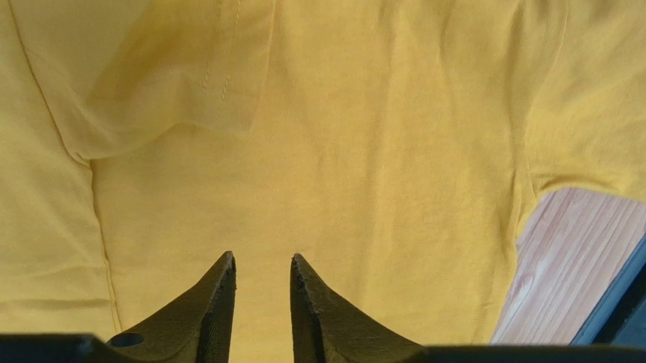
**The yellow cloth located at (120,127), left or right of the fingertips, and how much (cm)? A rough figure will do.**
6 left

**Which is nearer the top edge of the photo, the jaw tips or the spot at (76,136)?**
the spot at (76,136)

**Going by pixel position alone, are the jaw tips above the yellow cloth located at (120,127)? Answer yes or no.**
no

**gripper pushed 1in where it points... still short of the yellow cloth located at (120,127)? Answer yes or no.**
yes

